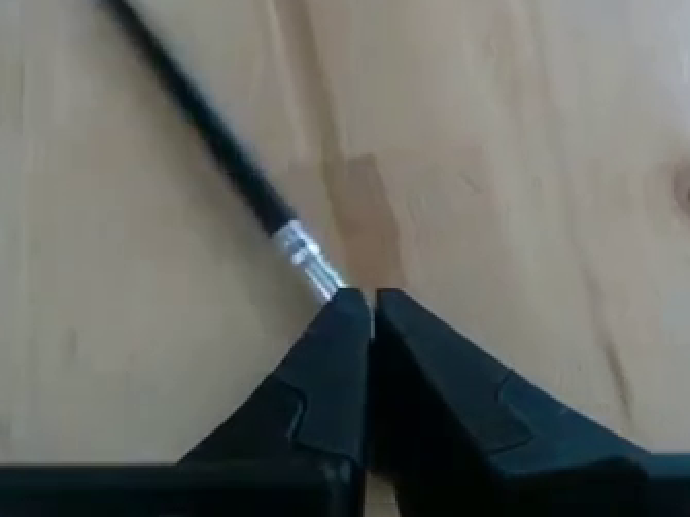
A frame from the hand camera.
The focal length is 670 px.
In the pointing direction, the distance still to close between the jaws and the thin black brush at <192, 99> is 40 millimeters.
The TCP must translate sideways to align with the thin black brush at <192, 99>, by 36 millimeters left.
